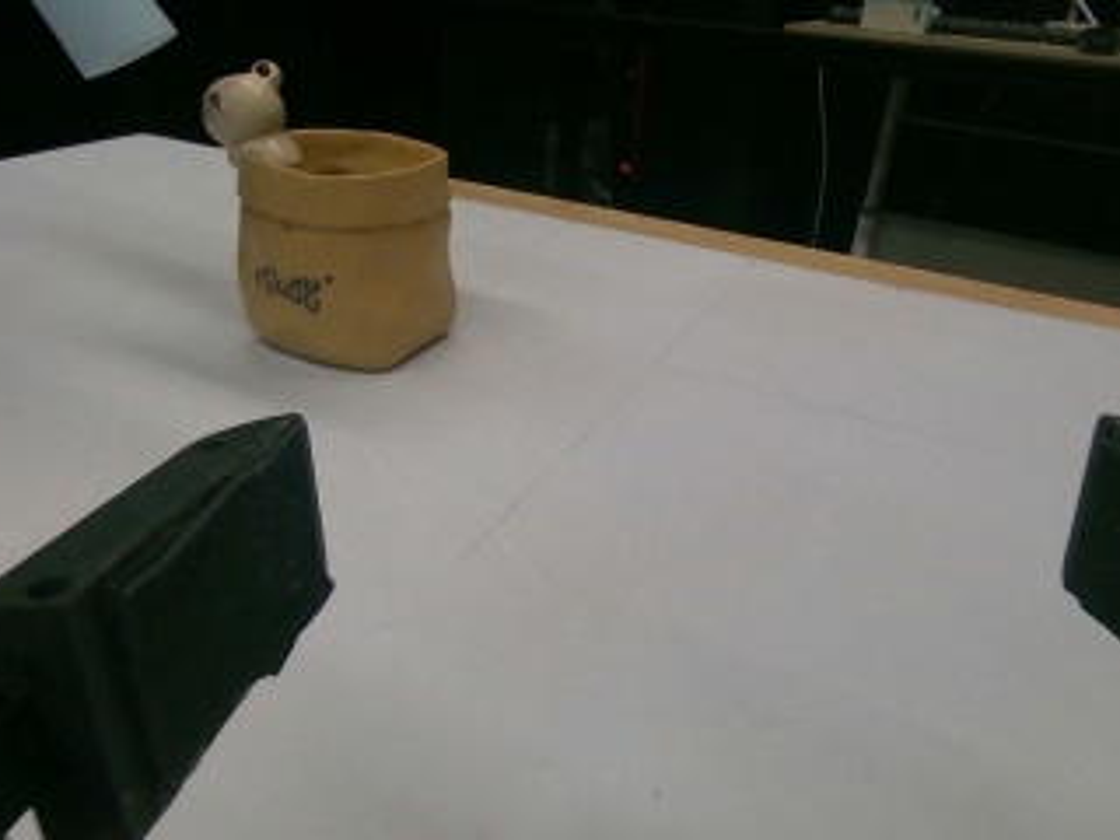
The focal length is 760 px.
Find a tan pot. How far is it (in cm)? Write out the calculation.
Position in the image: (344, 218)
Edges: (239, 250), (446, 250)
Size in the image = 446 - 239 = 207 px
Physical size ≈ 7.8 cm
Depth = focal length * physical size / size in the image = 760 * 7.8 / 207 = 28.6 cm
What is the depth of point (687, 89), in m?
1.753
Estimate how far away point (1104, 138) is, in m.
1.408
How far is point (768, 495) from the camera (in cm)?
24.4
